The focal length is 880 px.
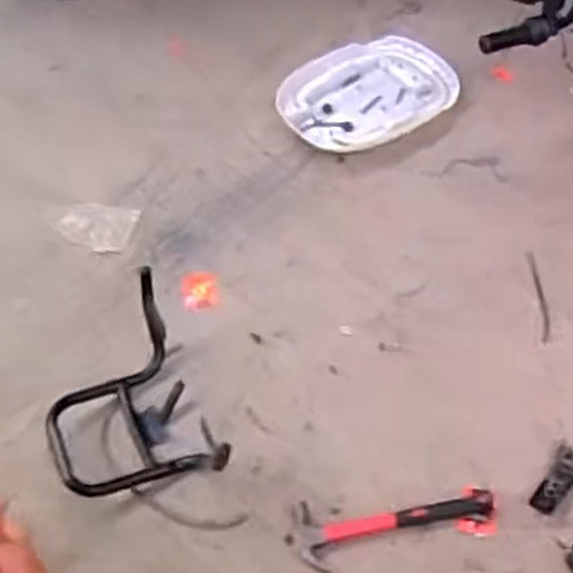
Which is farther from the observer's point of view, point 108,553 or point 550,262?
point 550,262

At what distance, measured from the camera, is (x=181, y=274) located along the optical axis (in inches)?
60.50

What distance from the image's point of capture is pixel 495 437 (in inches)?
51.32

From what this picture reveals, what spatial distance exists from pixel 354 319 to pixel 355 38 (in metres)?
0.730

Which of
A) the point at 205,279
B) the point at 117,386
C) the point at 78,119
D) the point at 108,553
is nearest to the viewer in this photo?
the point at 108,553

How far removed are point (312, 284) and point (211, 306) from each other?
169 millimetres

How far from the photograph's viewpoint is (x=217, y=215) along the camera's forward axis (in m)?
1.625

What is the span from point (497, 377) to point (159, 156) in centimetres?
88.4

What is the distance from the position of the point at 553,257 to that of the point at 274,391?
52.8 centimetres

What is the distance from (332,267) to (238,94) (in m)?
0.570

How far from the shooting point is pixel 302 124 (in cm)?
172.0

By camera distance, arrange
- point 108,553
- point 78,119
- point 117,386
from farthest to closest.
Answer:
point 78,119, point 117,386, point 108,553

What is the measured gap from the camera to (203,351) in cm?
144.4

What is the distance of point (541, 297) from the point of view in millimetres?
1450

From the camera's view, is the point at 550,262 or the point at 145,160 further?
the point at 145,160

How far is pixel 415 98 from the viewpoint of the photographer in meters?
1.751

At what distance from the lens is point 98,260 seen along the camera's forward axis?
159.0 cm

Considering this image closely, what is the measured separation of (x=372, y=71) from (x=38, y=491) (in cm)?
101.2

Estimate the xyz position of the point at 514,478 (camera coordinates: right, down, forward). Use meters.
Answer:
(0.324, 0.272, 1.255)

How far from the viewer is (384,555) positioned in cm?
121.2

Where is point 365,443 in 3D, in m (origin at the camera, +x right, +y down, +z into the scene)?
(0.117, 0.227, 1.312)

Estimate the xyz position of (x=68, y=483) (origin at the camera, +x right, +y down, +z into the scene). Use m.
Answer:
(-0.295, 0.267, 1.305)
